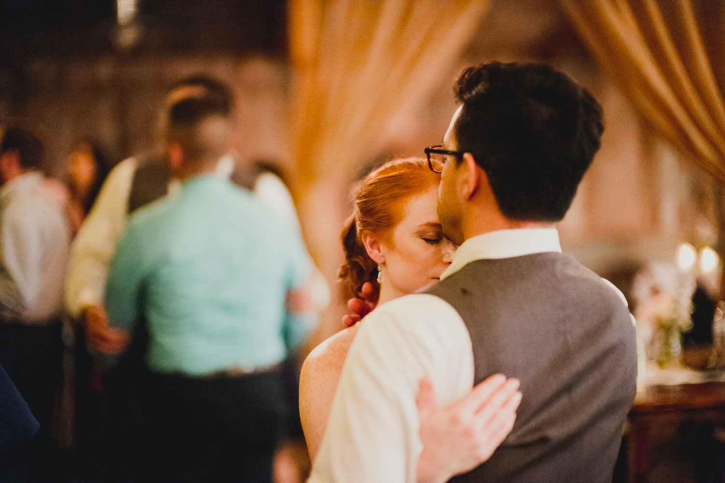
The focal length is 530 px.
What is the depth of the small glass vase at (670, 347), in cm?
257.4
